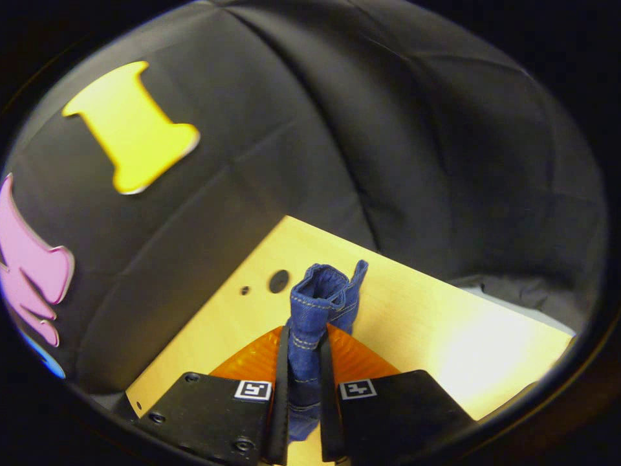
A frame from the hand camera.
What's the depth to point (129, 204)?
approx. 23.2 centimeters
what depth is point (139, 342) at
approx. 29.8 centimeters
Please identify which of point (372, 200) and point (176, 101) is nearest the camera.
point (176, 101)
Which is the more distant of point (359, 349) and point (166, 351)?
point (166, 351)
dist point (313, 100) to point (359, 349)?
approx. 54.2 centimeters
